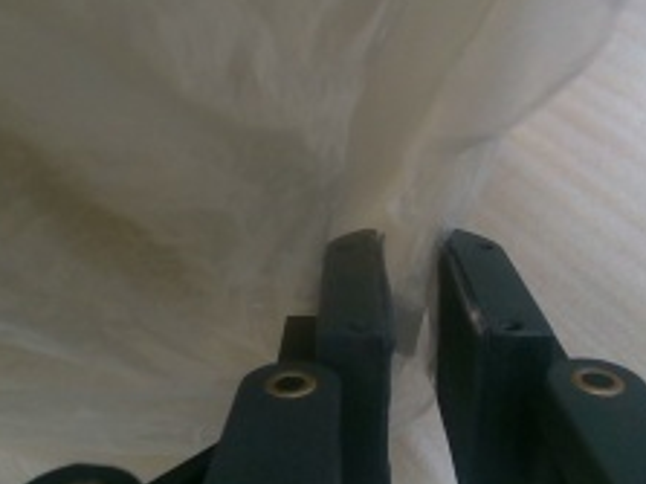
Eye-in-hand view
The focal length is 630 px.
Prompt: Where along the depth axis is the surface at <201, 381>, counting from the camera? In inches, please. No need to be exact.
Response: 5 inches

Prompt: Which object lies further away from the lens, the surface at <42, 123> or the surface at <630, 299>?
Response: the surface at <42, 123>

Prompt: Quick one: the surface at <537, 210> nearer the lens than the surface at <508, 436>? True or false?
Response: false

